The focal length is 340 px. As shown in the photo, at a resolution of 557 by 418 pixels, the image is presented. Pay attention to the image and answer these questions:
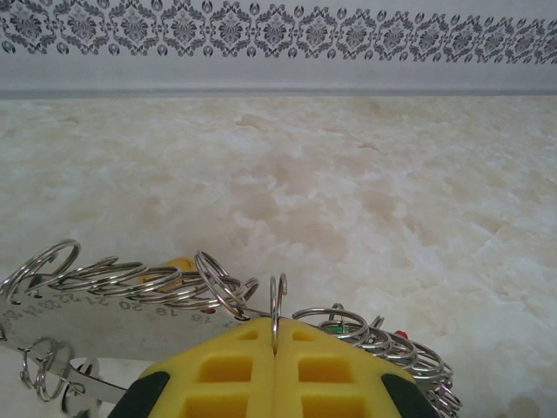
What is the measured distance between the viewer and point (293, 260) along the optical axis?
1.054ft

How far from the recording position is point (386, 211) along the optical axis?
1.229 ft

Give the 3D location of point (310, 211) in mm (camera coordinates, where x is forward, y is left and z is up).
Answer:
(362, -40, 1)

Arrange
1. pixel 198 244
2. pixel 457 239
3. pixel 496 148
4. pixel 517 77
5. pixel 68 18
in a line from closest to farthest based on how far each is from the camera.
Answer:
1. pixel 198 244
2. pixel 457 239
3. pixel 68 18
4. pixel 496 148
5. pixel 517 77

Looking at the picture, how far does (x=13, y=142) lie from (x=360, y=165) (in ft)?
1.302

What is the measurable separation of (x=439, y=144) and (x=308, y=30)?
0.238 m

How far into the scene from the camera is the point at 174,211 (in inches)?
13.43

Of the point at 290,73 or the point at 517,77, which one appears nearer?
the point at 290,73

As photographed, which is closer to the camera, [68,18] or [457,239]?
[457,239]

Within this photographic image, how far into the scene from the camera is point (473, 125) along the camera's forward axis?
504 millimetres

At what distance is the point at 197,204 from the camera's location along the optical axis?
350 mm

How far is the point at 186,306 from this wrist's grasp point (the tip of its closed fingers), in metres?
0.027

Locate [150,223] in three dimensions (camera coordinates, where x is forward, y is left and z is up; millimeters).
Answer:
(328, 118, -11)

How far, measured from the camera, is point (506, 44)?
0.549 meters

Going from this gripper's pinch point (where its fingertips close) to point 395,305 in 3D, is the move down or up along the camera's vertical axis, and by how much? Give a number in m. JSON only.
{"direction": "down", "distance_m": 0.049}

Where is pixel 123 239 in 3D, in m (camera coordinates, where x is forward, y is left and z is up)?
(0.314, 0.137, -0.026)

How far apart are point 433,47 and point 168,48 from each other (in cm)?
39.8

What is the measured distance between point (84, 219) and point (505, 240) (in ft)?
1.424

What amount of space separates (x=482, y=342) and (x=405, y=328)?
0.069 m

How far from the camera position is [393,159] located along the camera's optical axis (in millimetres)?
431

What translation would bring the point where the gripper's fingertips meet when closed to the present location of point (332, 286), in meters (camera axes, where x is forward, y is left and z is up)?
(0.215, -0.053, -0.033)

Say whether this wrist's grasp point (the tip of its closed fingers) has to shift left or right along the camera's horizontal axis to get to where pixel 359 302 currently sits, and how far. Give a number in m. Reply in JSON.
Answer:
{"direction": "right", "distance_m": 0.076}

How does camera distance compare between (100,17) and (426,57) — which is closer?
(100,17)

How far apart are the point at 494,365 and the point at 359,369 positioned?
288mm

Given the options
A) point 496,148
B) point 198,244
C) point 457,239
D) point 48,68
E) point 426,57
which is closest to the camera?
point 198,244

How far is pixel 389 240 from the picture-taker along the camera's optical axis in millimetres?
349

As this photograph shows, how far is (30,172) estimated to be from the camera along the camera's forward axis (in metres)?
0.350
